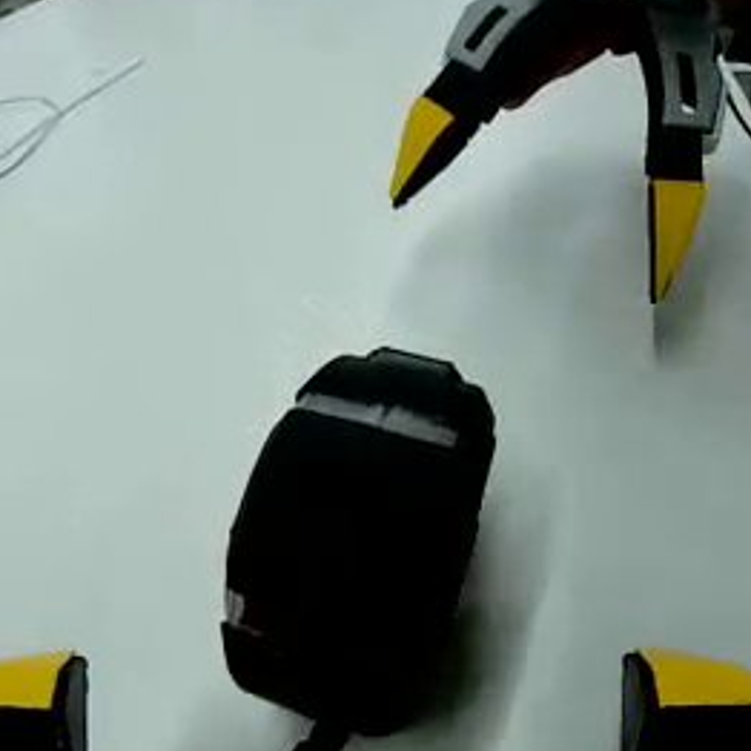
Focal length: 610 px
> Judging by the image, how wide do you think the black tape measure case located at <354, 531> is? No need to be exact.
Just about 42 mm.
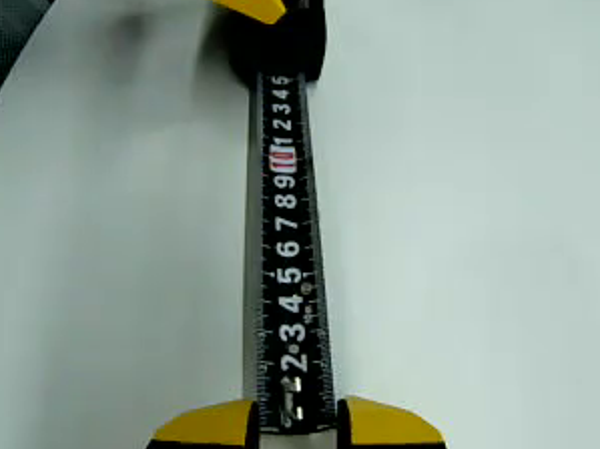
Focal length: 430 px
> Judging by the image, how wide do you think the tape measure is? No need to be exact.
Just about 22 mm.
